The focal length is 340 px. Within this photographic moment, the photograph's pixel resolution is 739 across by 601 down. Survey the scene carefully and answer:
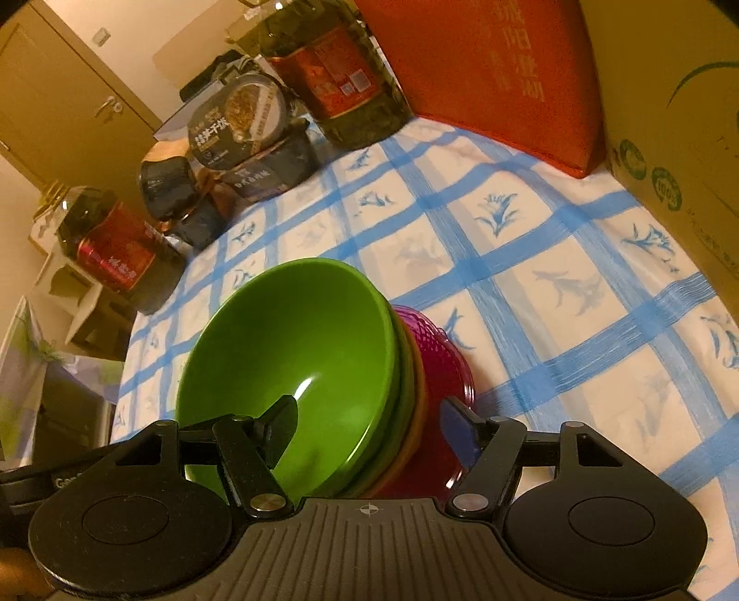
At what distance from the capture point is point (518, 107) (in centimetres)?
28.9

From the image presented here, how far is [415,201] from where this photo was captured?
15.04 inches

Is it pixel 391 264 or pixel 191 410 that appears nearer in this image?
pixel 191 410

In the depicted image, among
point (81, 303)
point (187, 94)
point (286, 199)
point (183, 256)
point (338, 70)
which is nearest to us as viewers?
point (338, 70)

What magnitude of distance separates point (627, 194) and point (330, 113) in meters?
0.428

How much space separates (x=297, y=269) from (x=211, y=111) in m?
0.462

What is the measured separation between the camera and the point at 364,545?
47 millimetres

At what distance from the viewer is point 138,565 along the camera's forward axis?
34mm

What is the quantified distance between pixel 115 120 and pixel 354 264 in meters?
1.836

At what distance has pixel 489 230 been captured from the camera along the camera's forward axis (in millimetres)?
312

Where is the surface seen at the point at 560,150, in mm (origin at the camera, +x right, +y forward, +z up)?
(202, 292, 177)

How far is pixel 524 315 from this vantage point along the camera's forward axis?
25.6cm

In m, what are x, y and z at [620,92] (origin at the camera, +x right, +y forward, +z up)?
(0.209, 0.181, 0.188)

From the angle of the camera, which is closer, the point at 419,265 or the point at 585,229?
the point at 585,229

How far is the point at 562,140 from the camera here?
27.7 cm

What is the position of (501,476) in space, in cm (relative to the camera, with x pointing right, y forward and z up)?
(2.9, 6.5, -3.4)

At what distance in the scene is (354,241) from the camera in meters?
0.398

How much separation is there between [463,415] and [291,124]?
0.509 meters

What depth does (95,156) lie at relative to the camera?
1.285m

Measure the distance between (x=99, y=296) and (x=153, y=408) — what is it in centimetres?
124.9

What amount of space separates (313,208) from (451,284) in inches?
10.38

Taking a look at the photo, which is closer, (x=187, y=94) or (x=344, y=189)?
(x=344, y=189)

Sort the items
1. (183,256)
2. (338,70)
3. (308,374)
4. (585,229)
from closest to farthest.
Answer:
(308,374) < (585,229) < (338,70) < (183,256)
